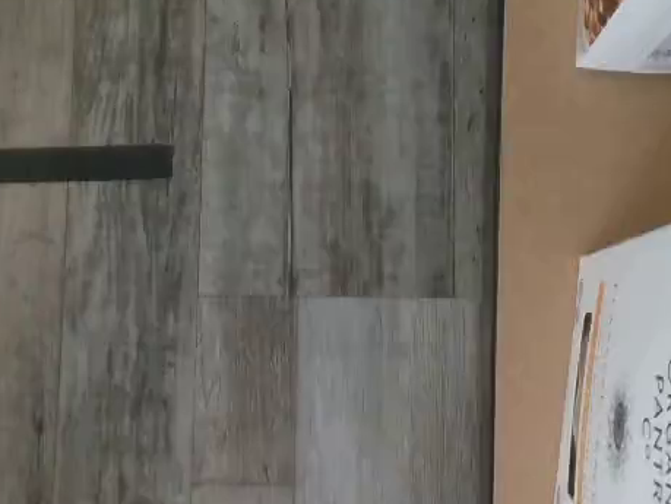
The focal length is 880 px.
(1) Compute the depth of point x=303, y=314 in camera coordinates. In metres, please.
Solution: 0.463 m
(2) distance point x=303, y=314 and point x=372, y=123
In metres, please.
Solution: 0.108 m
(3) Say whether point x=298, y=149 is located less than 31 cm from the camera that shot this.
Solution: no
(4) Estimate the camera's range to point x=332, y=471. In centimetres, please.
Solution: 45.5 cm
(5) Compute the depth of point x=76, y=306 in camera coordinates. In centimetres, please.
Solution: 47.5 cm
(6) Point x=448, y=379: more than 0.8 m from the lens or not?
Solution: no
